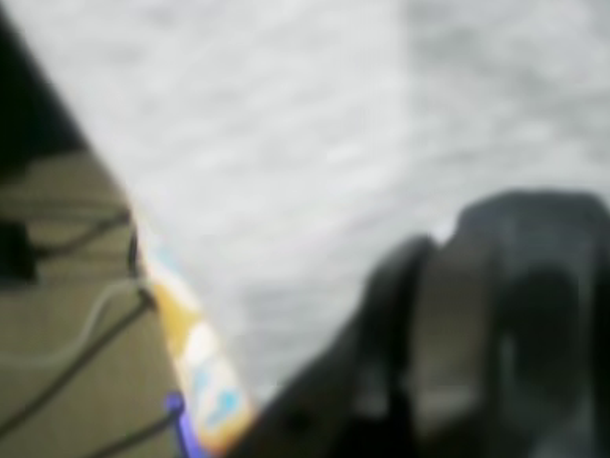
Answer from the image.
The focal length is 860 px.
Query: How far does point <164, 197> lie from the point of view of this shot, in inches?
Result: 6.9
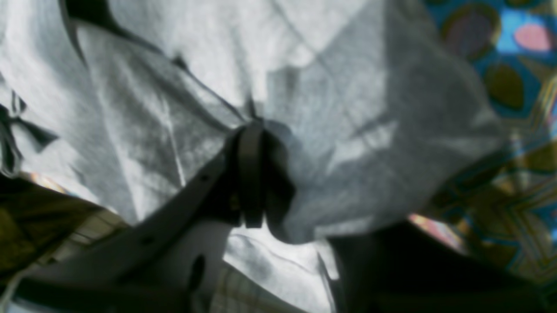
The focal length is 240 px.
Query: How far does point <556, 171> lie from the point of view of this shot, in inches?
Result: 2.9
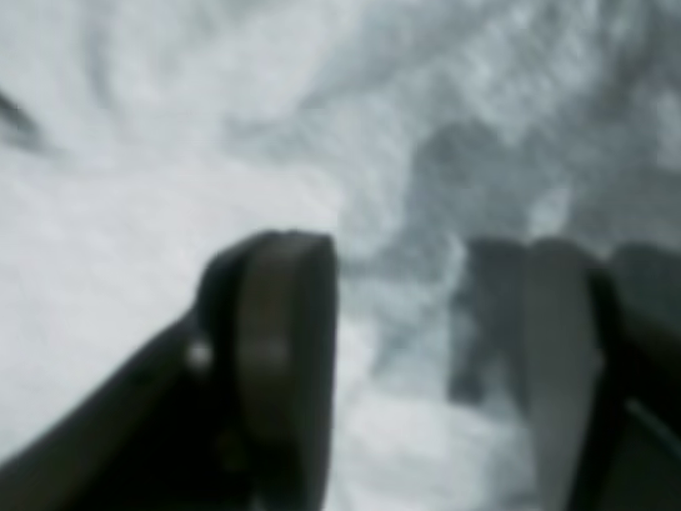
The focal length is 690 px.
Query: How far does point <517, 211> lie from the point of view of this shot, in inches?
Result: 7.4
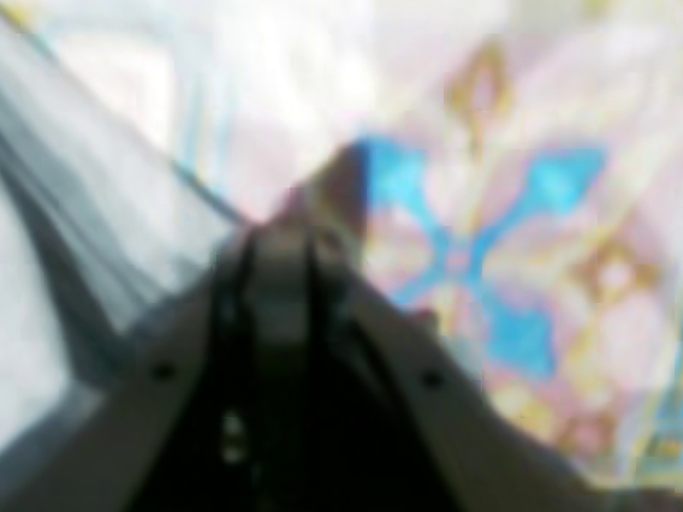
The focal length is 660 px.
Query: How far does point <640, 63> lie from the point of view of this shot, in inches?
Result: 5.0
